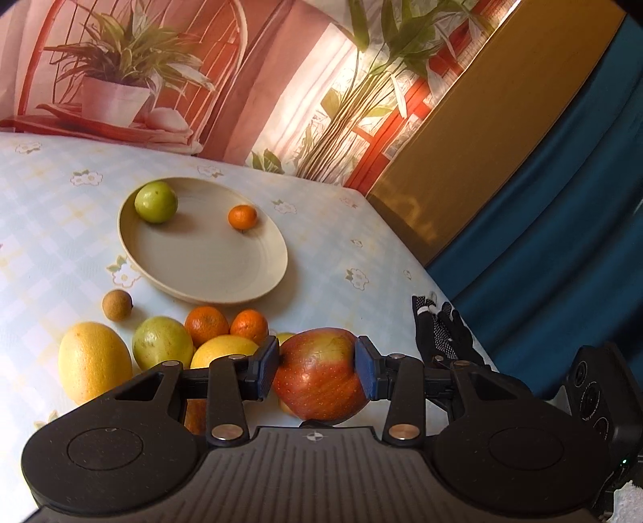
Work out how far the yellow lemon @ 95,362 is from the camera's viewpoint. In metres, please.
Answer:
0.131 metres
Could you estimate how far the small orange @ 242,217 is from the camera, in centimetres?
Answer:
35.0 centimetres
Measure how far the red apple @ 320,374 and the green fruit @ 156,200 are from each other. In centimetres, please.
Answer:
24.4 centimetres
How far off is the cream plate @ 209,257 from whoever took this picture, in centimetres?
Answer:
30.9 centimetres
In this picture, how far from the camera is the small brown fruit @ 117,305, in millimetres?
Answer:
194 millimetres
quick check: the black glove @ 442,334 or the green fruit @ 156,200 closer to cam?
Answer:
the green fruit
